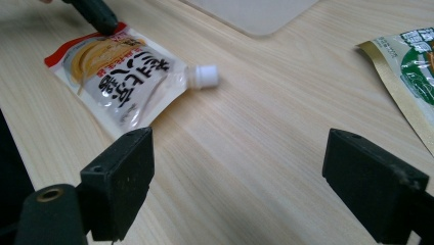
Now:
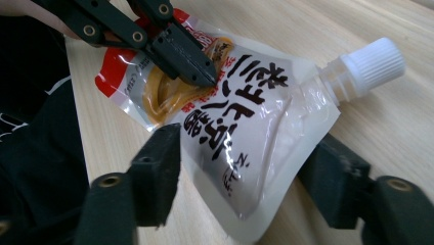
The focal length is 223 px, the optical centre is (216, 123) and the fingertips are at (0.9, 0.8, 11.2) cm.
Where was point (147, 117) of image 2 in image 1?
[70, 77]
